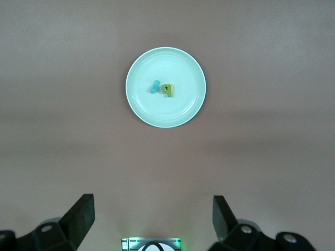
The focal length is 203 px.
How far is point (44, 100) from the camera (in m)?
0.530
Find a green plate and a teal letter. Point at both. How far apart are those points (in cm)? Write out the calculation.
Green plate: pixel (149, 109), depth ~ 53.4 cm
Teal letter: pixel (155, 87), depth ~ 51.0 cm
Offset across the image ~ 5.9 cm
Depth offset = 53.4 - 51.0 = 2.4 cm
Distance = sqrt(offset across the image**2 + depth offset**2) = sqrt(5.9**2 + 2.4**2) = 6.4 cm
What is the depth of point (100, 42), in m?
0.491
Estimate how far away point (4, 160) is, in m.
0.579
